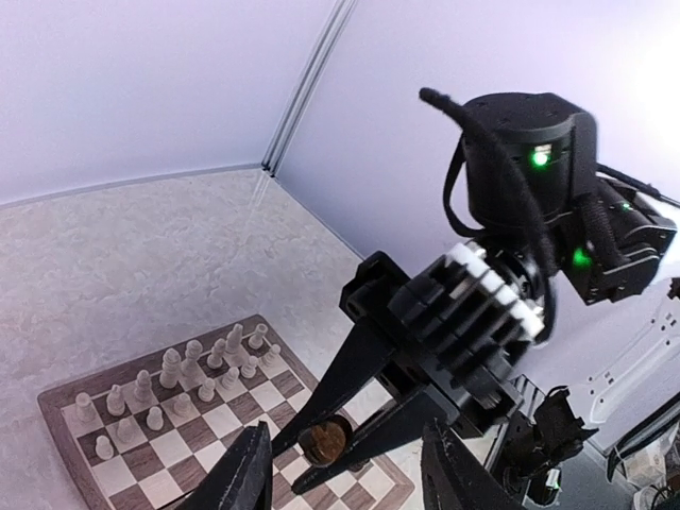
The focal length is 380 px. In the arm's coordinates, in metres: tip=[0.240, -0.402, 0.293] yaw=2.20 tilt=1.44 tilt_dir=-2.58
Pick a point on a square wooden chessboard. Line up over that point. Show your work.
Square wooden chessboard: at (152, 472)
Where the gripper would land: below the picture
Gap right in the picture ≈ -0.058 m
Gap up in the picture ≈ 0.060 m
Picture right, in the arm's axes = (cos(yaw), sin(yaw)) = (cos(2.20), sin(2.20)) = (-0.589, 0.808)
Picture up, in the arm's axes = (-sin(yaw), cos(yaw)) = (-0.808, -0.589)
Move = gap right × picture right + gap up × picture up = -0.058 × (-0.589, 0.808) + 0.060 × (-0.808, -0.589) = (-0.014, -0.082) m
New position = tip + move = (0.240, -0.402) + (-0.014, -0.082) = (0.226, -0.484) m
Distance to move = √((-0.014)² + (-0.082)²) = 0.083 m
Lined up before the move (within 0.02 m)? 0.083 ≥ 0.02, so no
